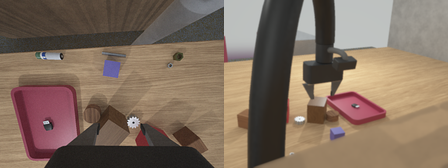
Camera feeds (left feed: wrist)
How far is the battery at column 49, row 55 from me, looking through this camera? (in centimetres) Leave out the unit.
18.0

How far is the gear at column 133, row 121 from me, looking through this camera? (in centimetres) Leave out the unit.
21.6

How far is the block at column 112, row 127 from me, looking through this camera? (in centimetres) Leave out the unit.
16.5

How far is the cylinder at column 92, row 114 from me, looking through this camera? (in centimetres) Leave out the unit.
20.1

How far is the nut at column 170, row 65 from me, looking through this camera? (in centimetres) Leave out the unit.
19.8

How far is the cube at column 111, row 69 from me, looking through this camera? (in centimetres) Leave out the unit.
17.0

